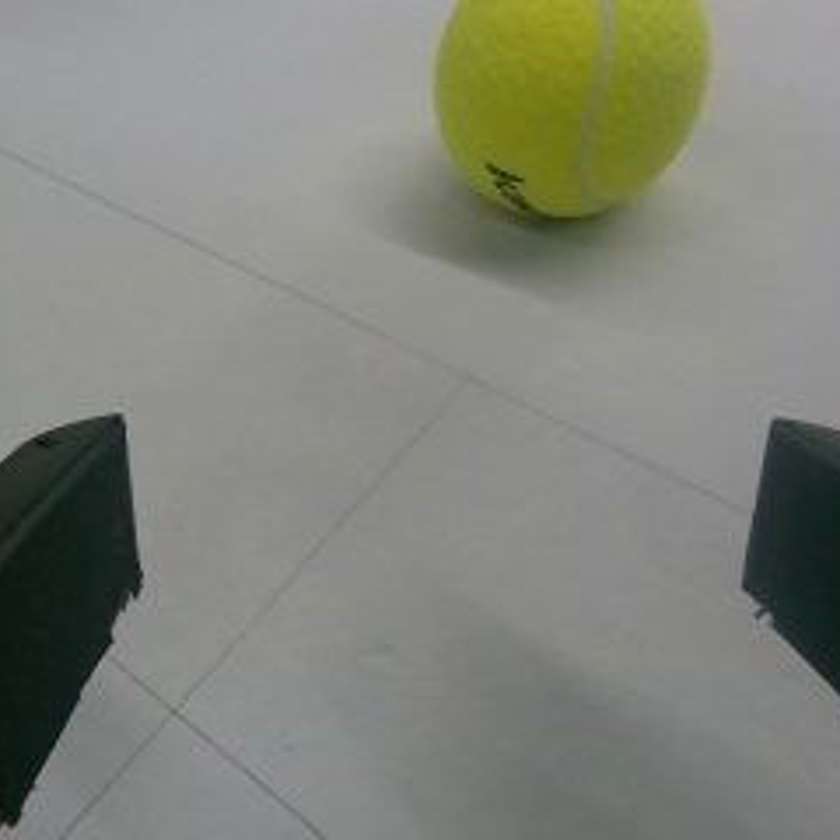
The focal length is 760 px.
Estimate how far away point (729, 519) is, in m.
0.148
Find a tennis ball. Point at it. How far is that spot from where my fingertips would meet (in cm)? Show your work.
Where the fingertips would meet: at (429, 464), depth ≈ 11.2 cm
Tennis ball: at (568, 92), depth ≈ 16.6 cm
Ahead = object depth - fingertip depth = 16.6 - 11.2 = 5.4 cm
Right of the fingertips ≈ 3.5 cm
Down from the fingertips ≈ -7.8 cm
Distance = √(ahead² + right² + down²) = √(5.4² + 3.5² + (-7.8)²) = 10.1 cm
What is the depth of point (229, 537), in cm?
14.8
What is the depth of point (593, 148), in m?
0.173
